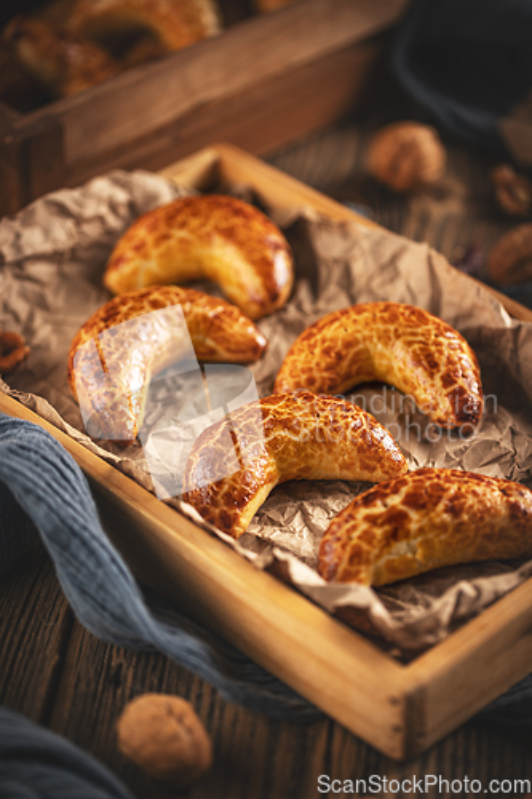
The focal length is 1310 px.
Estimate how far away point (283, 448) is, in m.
0.566
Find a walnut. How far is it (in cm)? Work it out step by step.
Position in the image: (165, 739)
Opposite edges: (127, 705), (203, 772)
Size in the image = √((203 - 127)² + (772 - 705)²) = 101 px
Real size ≈ 3.8 cm
Depth = focal length × real size / size in the image = 1310 × 3.8 / 101 = 49.3 cm
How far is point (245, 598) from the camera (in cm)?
50.9
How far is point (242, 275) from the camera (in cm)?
66.6
